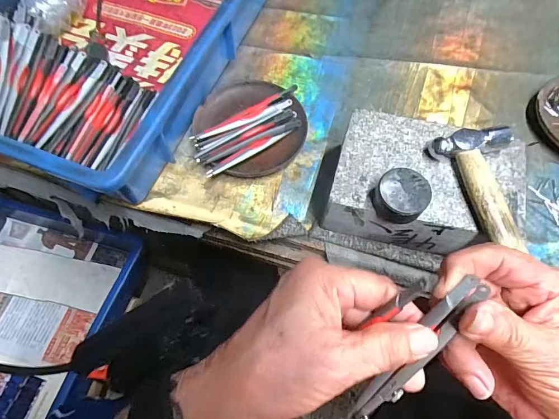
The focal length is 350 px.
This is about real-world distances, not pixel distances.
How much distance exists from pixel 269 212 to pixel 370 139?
0.112m

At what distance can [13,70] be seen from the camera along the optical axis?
0.309m

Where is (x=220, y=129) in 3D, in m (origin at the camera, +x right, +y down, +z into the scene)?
(-0.060, -0.081, 0.355)

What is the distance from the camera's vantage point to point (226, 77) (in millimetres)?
404

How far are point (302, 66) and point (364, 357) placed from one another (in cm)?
33.6

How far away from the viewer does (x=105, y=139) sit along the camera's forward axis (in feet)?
1.067

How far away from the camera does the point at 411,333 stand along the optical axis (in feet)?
0.575

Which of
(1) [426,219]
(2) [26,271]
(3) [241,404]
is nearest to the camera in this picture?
(3) [241,404]

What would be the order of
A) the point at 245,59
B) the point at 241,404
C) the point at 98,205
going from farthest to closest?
the point at 245,59 → the point at 98,205 → the point at 241,404

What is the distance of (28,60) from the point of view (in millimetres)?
305

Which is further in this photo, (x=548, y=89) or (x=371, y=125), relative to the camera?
(x=548, y=89)

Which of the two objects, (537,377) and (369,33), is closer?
(537,377)

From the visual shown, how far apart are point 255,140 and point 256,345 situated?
9.04 inches

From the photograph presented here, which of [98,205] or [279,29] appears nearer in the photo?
[98,205]

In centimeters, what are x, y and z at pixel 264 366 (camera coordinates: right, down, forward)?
(-0.7, 6.9, 15.5)

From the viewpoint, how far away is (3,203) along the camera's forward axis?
0.544 meters

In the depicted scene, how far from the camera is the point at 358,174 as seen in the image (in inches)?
11.12

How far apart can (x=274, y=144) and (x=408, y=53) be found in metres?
0.208

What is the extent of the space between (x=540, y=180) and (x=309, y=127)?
234 millimetres

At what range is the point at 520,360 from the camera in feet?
0.567

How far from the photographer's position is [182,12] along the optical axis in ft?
1.456

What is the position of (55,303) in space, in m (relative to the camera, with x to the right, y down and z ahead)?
(-0.335, 0.140, 0.525)

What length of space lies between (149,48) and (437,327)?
0.420 m
